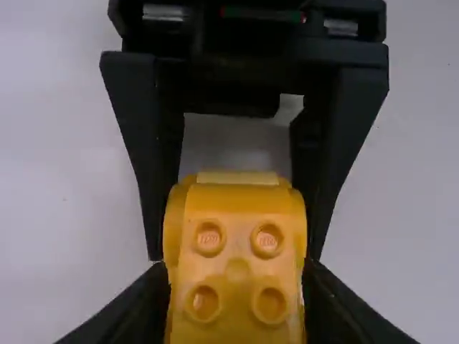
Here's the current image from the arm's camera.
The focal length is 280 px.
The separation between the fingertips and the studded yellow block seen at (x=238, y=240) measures 0.7 inches.
